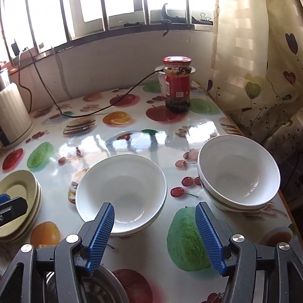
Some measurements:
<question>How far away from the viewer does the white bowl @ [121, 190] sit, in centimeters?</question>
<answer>Approximately 22.1 cm.</answer>
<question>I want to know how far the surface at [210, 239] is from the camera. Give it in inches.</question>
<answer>Around 3.1 in.</answer>
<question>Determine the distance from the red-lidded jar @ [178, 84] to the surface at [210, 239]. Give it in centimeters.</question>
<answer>About 34.5 cm apart.</answer>
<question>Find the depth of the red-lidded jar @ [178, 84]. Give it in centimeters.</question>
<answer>I'd estimate 35.7 cm.</answer>
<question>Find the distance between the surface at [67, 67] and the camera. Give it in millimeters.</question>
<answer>The depth is 495 mm.</answer>
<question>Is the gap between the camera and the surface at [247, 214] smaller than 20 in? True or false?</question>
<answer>True.</answer>
